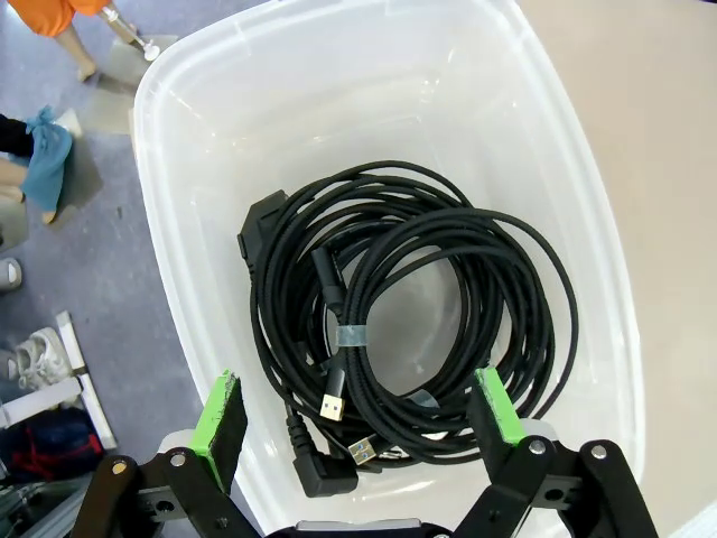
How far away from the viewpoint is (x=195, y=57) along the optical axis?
0.580 ft

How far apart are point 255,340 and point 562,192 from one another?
181 mm

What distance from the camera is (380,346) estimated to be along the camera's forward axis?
0.280 metres

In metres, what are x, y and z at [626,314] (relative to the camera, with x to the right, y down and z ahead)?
(0.134, 0.018, 0.170)

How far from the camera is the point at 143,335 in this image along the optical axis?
1.172 metres

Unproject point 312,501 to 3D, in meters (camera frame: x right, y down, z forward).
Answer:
(-0.029, 0.145, 0.235)

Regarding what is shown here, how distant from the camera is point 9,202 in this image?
3.832ft

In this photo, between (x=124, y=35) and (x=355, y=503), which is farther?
(x=124, y=35)

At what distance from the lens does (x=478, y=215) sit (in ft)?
0.692

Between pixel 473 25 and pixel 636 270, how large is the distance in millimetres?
242

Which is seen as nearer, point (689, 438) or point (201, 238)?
point (201, 238)

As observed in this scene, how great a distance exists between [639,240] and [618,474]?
0.287 m

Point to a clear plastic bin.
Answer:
[583,223]

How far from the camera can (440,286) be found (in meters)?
0.281

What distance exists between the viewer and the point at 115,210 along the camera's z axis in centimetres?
116.8

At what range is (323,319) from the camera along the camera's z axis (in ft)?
0.804

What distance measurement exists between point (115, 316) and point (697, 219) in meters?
1.436

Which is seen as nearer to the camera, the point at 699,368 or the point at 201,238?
the point at 201,238
